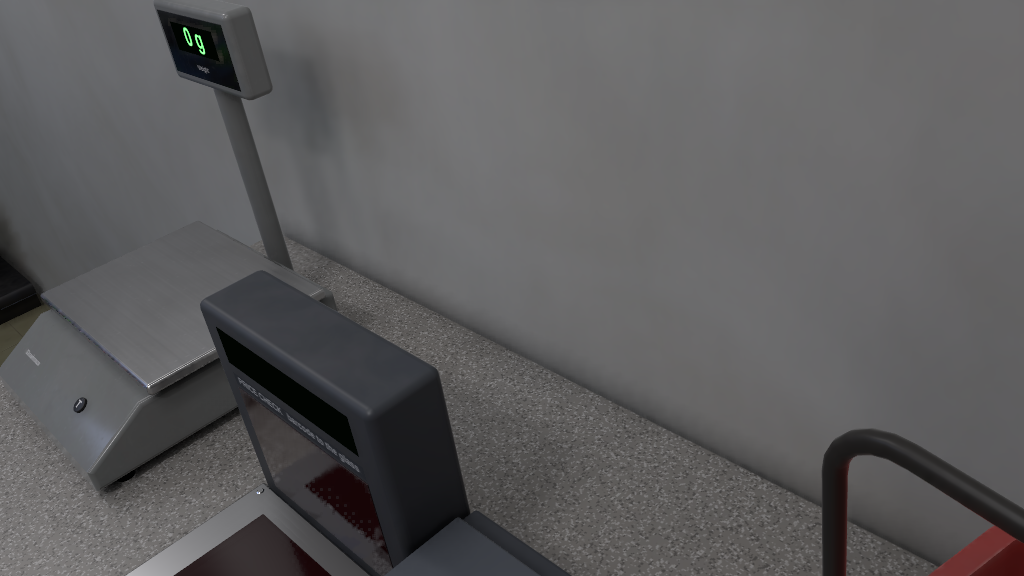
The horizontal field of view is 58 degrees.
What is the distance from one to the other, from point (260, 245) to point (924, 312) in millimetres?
1033

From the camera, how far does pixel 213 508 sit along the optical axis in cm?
94.8

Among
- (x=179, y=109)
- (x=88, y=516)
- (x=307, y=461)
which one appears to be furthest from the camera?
(x=179, y=109)

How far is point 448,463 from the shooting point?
0.72m

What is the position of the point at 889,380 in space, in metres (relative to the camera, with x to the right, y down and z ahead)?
(0.297, 0.073, 0.722)

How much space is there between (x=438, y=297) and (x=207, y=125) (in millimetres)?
558

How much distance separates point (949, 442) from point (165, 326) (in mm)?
823

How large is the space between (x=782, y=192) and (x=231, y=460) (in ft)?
2.14

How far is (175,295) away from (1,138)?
184.6cm

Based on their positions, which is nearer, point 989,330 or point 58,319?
point 989,330

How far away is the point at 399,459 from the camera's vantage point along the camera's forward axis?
68.0 cm

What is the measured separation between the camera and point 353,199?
4.034 ft

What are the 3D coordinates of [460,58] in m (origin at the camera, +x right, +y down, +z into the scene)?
(-0.052, -0.231, 0.923)

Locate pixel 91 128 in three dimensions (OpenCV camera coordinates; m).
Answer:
(-0.885, -0.336, 1.931)

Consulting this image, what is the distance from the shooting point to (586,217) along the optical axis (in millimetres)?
896

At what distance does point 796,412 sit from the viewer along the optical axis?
813mm

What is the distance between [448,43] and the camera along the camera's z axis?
3.036 ft

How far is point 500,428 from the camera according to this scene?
99.3 centimetres

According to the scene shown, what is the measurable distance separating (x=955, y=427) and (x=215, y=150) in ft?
3.91

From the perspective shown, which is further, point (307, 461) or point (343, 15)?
point (343, 15)

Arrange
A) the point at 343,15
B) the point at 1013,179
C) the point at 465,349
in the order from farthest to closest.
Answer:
the point at 465,349 → the point at 343,15 → the point at 1013,179

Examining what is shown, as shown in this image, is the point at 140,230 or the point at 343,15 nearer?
the point at 343,15

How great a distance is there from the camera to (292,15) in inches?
44.13
